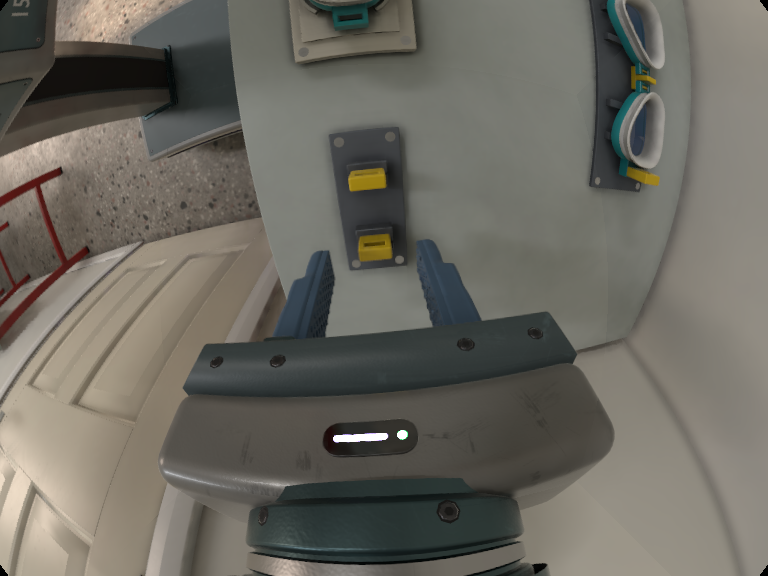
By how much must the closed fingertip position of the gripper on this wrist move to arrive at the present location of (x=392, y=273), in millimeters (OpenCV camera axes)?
(12, 5, 57)

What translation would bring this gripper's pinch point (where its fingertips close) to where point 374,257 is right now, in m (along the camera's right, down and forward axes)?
(0.000, -0.002, 0.008)

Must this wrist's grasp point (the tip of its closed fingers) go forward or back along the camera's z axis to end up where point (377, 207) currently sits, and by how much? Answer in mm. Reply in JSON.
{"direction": "forward", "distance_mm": 23}

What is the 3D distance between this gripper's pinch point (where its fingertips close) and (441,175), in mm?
75

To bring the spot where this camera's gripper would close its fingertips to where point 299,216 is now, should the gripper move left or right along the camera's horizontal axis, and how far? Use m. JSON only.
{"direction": "left", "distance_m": 0.054}

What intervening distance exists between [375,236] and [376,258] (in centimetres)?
2.0

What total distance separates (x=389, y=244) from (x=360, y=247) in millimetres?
18

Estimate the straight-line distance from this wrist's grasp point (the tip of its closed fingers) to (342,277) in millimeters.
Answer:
63

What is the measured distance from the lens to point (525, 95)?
145 millimetres

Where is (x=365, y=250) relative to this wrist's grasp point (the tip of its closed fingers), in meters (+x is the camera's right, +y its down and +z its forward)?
(-0.005, -0.006, 0.005)

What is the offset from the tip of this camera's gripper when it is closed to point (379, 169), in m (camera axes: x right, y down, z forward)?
(0.003, -0.053, -0.007)

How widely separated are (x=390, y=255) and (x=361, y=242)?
0.021m

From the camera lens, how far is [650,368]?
0.834ft

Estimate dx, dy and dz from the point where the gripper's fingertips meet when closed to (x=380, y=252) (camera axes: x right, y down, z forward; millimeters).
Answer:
(3, -5, 6)

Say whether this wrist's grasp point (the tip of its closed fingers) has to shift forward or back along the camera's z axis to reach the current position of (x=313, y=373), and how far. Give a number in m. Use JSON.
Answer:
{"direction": "back", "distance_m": 0.095}

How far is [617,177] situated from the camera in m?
0.170

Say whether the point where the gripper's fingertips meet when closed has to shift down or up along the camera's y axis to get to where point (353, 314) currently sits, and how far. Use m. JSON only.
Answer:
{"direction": "down", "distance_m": 0.039}

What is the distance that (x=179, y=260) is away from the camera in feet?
2.328

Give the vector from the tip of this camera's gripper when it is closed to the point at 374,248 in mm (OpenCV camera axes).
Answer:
(0, -7, 6)

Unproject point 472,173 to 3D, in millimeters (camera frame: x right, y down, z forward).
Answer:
(60, -78, 178)
